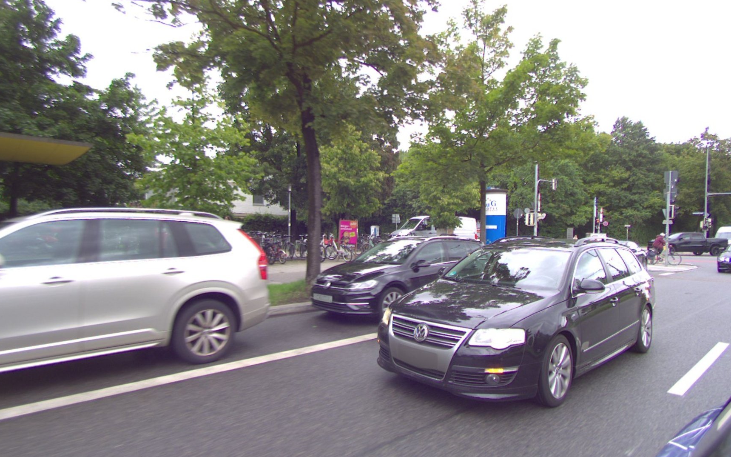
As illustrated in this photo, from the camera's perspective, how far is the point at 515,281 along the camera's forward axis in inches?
193

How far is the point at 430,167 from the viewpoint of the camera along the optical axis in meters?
13.0

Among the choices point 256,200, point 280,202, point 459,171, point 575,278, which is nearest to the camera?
point 575,278

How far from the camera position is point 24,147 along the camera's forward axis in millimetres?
12690

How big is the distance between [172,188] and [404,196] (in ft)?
172

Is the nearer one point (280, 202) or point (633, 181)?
point (280, 202)

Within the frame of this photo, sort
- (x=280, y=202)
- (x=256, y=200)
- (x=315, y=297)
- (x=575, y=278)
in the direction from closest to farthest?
(x=575, y=278) → (x=315, y=297) → (x=280, y=202) → (x=256, y=200)

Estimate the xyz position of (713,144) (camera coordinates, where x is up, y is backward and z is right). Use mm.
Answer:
(9695, -53013, 41608)

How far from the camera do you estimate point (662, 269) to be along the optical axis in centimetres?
1933

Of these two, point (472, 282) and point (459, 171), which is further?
point (459, 171)

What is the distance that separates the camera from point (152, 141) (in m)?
14.0

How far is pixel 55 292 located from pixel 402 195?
6055cm

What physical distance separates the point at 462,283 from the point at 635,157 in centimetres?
6034

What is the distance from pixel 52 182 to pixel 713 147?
63.5 metres

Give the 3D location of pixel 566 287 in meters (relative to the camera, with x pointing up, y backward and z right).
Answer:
(-0.56, -4.29, 1.99)

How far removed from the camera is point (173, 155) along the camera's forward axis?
14.7 metres

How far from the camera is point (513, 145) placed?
14.2 metres

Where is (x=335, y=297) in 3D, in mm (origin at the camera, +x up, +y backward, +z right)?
(-1124, -7139, -510)

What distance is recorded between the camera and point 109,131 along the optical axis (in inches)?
752

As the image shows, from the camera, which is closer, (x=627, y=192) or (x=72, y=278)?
(x=72, y=278)

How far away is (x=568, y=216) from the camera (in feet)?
170

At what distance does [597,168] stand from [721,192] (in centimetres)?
1319

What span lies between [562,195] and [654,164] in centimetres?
1574
